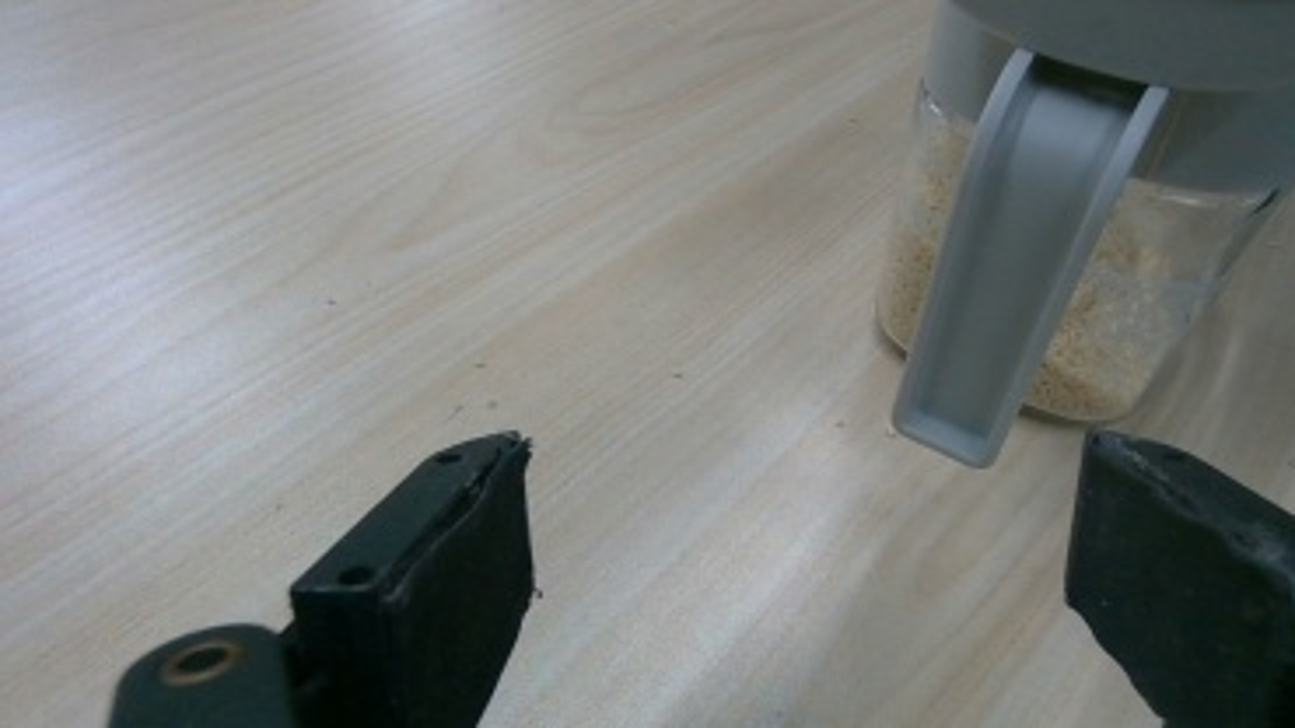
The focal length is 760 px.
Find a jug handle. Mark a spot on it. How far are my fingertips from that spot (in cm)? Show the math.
Where the fingertips would meet: pixel (806, 471), depth ≈ 11.4 cm
Jug handle: pixel (1065, 127), depth ≈ 11.2 cm
Ahead = object depth − fingertip depth = 11.2 − 11.4 = -0.2 cm
Right of the fingertips ≈ 3.9 cm
Down from the fingertips ≈ -5.1 cm
Distance = √(ahead² + right² + down²) = √((-0.2)² + 3.9² + (-5.1)²) = 6.4 cm
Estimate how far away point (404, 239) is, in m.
0.226
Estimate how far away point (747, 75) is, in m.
0.291
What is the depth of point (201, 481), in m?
0.172
